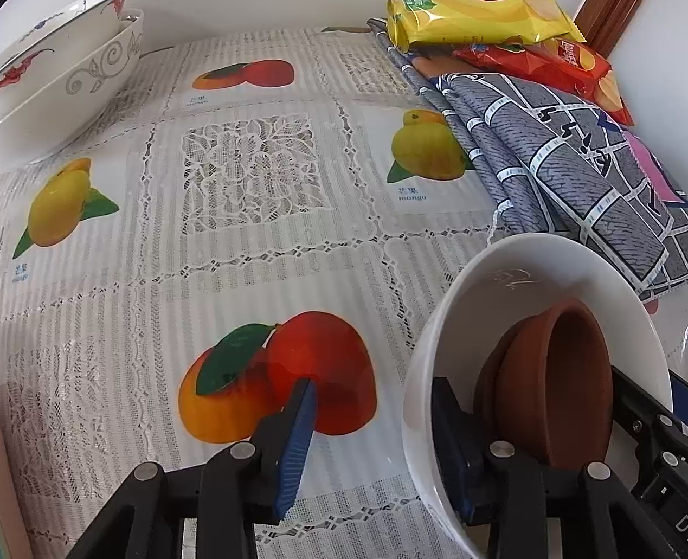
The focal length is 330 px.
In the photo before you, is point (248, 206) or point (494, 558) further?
point (248, 206)

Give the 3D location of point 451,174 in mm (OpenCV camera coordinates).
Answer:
(68, -68, 199)

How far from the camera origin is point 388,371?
138mm

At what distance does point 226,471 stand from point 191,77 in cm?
28.8

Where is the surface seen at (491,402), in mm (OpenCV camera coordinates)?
(44, 37, 89)

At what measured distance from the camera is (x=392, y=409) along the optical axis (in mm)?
130

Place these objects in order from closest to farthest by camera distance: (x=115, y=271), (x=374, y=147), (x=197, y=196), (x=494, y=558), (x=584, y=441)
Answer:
(x=494, y=558) → (x=584, y=441) → (x=115, y=271) → (x=197, y=196) → (x=374, y=147)

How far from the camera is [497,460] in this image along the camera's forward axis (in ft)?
0.213

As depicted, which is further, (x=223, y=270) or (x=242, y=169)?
(x=242, y=169)

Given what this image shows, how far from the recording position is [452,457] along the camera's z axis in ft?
0.233

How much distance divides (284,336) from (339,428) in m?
0.045

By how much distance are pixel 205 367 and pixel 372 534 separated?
9.8cm

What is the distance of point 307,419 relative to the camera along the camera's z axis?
100 millimetres

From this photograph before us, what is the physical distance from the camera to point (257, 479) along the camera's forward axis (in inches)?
2.65

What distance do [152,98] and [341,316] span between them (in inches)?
9.26

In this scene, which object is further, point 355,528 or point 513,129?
point 513,129

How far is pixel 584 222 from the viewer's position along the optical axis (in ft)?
0.442

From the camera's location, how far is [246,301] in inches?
5.69

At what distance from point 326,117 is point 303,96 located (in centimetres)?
3.4

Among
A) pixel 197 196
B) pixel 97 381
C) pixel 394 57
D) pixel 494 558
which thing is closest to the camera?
pixel 494 558

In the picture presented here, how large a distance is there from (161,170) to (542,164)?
8.52 inches

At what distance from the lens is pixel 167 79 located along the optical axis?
22.3 centimetres

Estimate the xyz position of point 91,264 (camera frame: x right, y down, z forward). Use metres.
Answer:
(-0.136, -0.011, 0.142)
